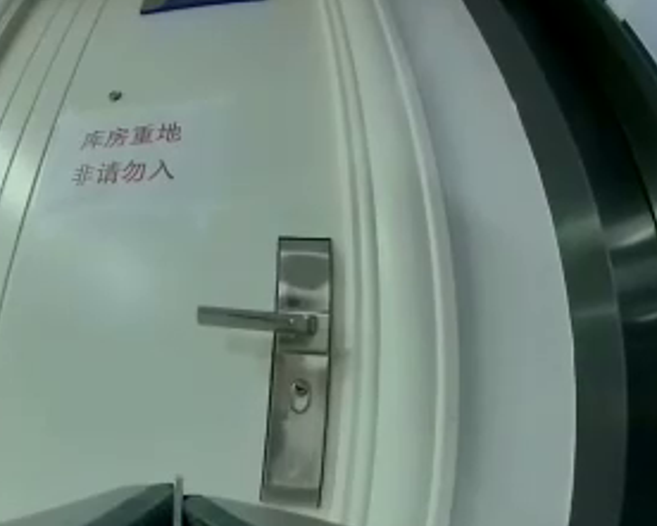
Prompt: Checking: how far is the point at (339, 308) from my camera right now?
(A) 32.2 inches
(B) 55.3 inches
(C) 95.0 inches
(D) 18.8 inches
Response: (D)

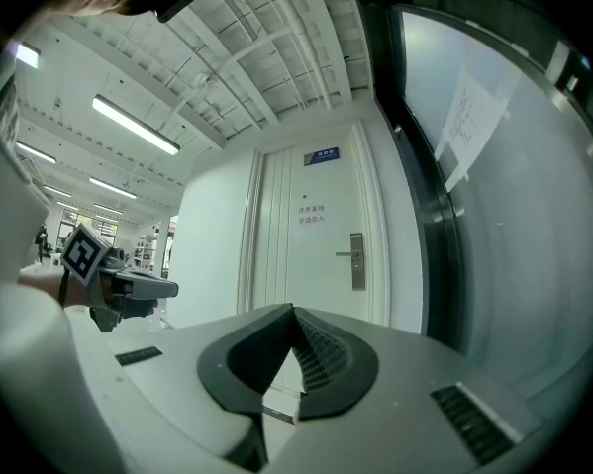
Prompt: Checking: how far is the point at (326, 258) from my camera right now?
(A) 19.2 inches
(B) 37.4 inches
Response: (B)

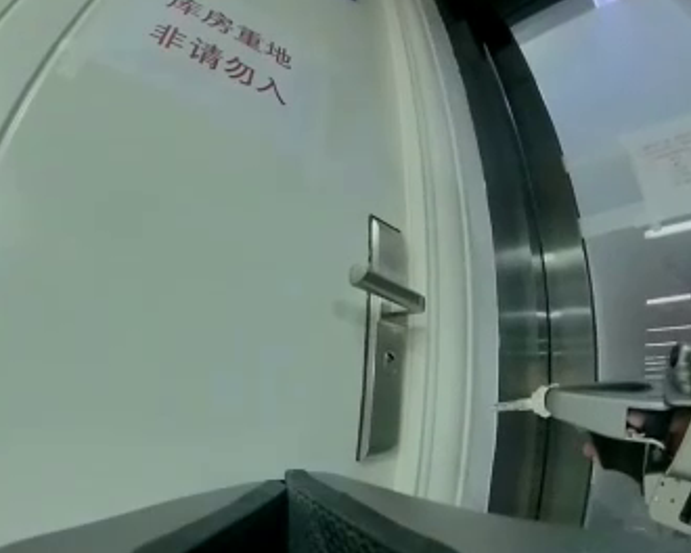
Prompt: Checking: how far is the point at (430, 344) from my camera right now?
(A) 18.3 inches
(B) 8.9 inches
Response: (A)

